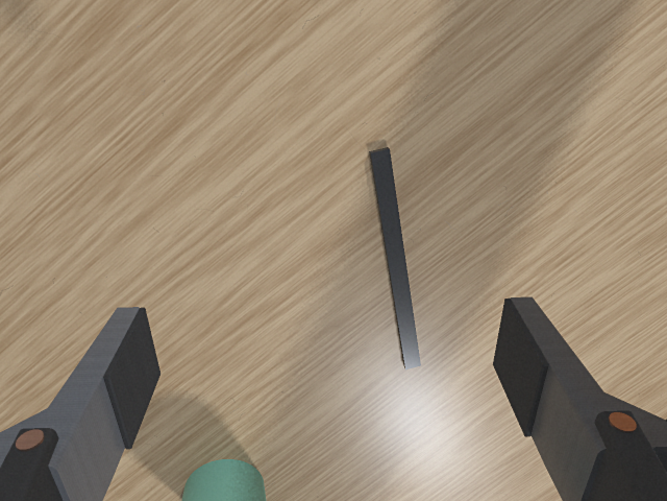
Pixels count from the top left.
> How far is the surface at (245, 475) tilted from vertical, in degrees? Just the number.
4
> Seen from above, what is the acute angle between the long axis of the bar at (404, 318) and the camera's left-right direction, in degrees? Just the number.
79
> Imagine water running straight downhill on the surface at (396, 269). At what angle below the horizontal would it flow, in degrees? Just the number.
0
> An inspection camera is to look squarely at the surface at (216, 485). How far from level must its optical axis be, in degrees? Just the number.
4
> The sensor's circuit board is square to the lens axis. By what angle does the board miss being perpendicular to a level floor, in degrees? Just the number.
65
